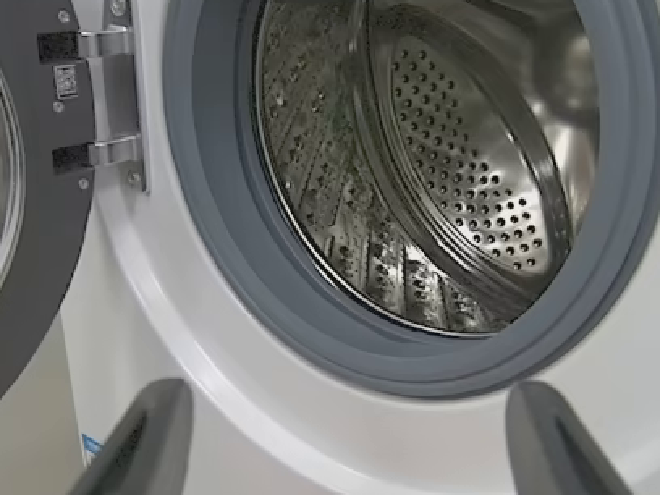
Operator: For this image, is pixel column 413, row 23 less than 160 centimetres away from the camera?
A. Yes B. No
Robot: A. Yes
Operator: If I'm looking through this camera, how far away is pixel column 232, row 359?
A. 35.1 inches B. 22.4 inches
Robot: B. 22.4 inches
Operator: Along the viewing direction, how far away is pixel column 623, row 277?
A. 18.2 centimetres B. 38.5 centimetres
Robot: B. 38.5 centimetres
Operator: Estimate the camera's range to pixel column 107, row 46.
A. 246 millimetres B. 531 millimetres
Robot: B. 531 millimetres
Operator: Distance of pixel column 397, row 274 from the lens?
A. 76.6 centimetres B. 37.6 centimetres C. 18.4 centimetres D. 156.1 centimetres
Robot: A. 76.6 centimetres
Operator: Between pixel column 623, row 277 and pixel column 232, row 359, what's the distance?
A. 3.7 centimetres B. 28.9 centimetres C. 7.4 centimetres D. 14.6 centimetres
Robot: B. 28.9 centimetres
